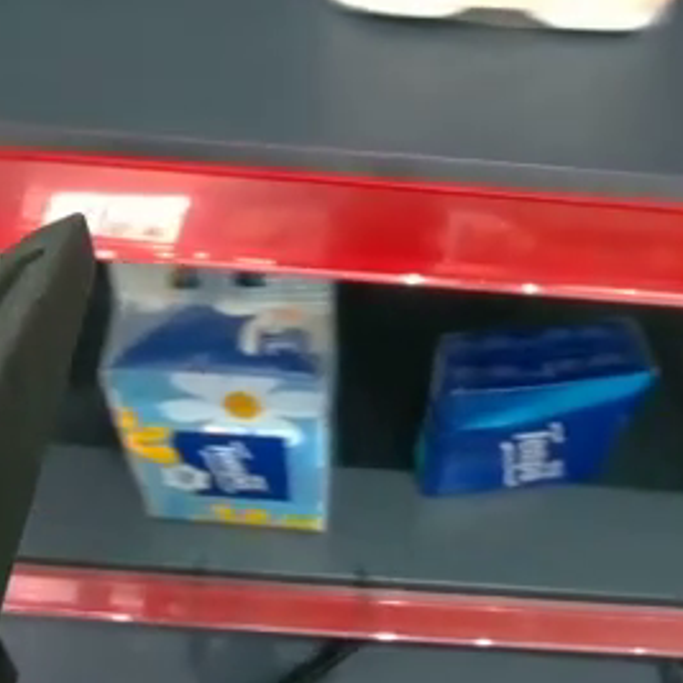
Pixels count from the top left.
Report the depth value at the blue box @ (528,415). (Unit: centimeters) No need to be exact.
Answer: 59 centimeters
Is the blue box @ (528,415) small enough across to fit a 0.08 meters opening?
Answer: no
